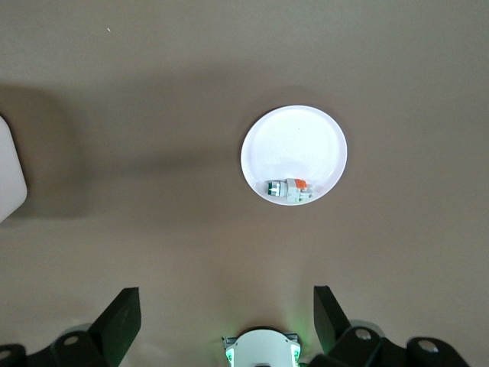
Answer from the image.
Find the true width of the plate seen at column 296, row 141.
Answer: 7 inches
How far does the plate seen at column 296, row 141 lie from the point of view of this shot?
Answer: 21 inches
